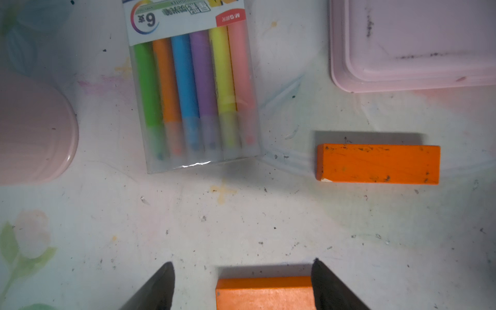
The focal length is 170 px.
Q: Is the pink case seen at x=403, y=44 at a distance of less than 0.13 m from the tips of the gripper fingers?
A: no
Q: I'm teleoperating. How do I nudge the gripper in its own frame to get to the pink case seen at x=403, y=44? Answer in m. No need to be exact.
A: right 0.11 m / up 0.10 m / forward 0.07 m
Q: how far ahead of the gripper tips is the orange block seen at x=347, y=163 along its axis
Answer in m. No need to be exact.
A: about 0.06 m
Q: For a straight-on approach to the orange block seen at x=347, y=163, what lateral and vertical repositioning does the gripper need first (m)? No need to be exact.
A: right 0.08 m / up 0.03 m
